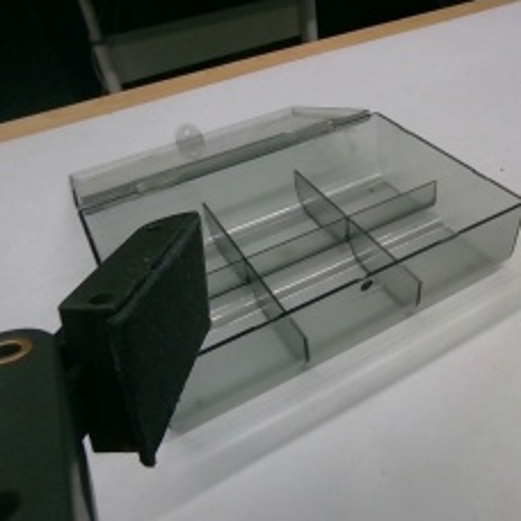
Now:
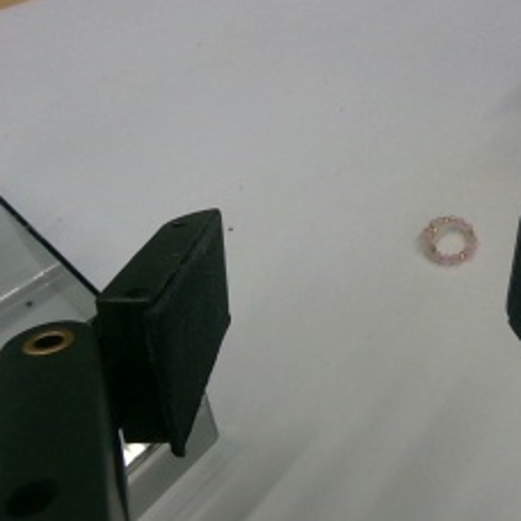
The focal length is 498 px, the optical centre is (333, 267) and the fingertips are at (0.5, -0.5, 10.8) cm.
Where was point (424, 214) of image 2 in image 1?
out of view
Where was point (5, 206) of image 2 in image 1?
[385, 119]
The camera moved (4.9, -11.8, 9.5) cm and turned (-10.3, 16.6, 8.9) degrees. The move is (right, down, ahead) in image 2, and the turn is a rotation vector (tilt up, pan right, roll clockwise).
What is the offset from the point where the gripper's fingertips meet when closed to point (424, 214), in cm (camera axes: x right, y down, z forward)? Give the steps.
Match in image 1: out of view, so can't triangulate
Estimated depth ≈ 25.3 cm
Right of the camera = (x − centre x) × depth ÷ focal length = (424 − 333) × 25.3 ÷ 498 = 4.6 cm
Down from the camera = (y − centre y) × depth ÷ focal length = (214 − 267) × 25.3 ÷ 498 = -2.7 cm
From the fingertips = (right, down, depth) − fingertips = (4.6, -2.7, 25.3) − (0.5, -0.5, 10.8) = (4.1, -2.2, 14.5) cm
Would the fingertips close on that exact spot? no
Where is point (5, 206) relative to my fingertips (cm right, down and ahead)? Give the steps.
Match in image 1: (385, 119)
Lens distortion: small
Corrected for the turn = (385, 119) rotated by (10.3, -16.6, -8.9) degrees = (204, 15)
Parallax in x = 204 − 5 = 199 px
Pixels from centre = 204 − 333 = -129 px
Depth = (focal length × move right − pixels from centre × move ahead) ÷ parallax = (498 × 4.9 − (-129) × 9.5) ÷ 199 = (2440.2 − (-1225.5)) ÷ 199 = 3665.7 ÷ 199 = 18.4 cm
Right of the camera ≈ -12.3 cm
Down from the camera ≈ -2.3 cm
From the fingertips = (right, down, depth) − fingertips = (-12.3, -2.3, 18.4) − (0.5, -0.5, 10.8) = (-12.8, -1.8, 7.6) cm
Would the fingertips close on that exact spot? no
